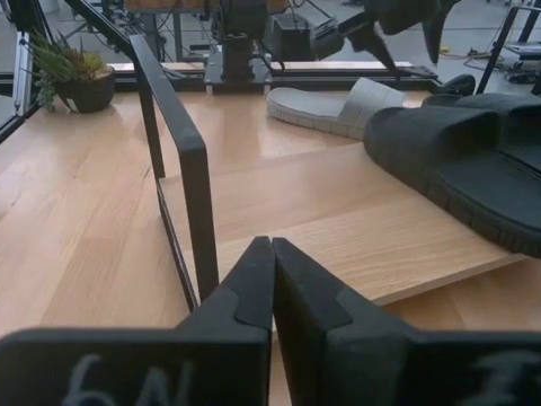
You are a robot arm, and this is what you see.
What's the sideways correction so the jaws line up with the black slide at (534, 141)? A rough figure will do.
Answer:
28 cm right
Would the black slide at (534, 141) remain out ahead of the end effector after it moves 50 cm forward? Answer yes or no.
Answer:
No
